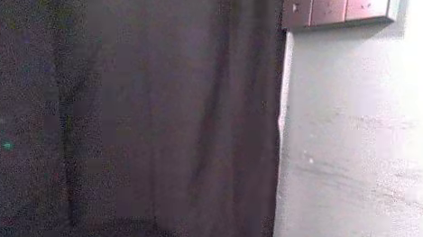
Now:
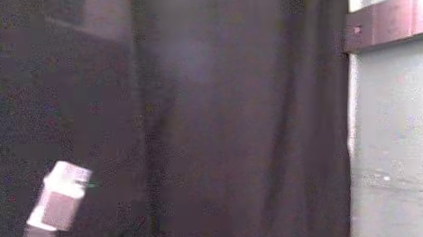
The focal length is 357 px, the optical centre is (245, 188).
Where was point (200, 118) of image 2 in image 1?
[124, 83]
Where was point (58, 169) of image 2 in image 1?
out of view
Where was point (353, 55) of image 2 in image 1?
[289, 33]
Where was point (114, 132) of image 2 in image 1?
[22, 91]
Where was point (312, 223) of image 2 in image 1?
[238, 200]
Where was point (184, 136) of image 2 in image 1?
[105, 101]
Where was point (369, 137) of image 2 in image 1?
[299, 118]
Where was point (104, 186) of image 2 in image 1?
[9, 150]
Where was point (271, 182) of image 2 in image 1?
[199, 157]
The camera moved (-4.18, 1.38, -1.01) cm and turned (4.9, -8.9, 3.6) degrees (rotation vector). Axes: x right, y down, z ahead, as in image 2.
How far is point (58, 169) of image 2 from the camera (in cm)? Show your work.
Match in image 1: out of view, so can't triangulate
Estimated depth ~ 26.8 cm
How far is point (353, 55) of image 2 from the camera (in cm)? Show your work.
Match in image 1: (289, 33)
Lens distortion: small
Without the rotation = (289, 33) rotated by (-4.9, 8.9, -3.6) degrees = (335, 60)
Disparity in x = 335 - 353 = -18 px
Pixels from centre = 335 - 245 = 90 px
Depth = (focal length * move right - pixels from centre * move ahead) / disparity = (357 * (-4.18) - 90 * (-1.01)) / (-18) = (-1492.26 - (-90.9)) / (-18) = -1401.36 / (-18) = 77.9 cm
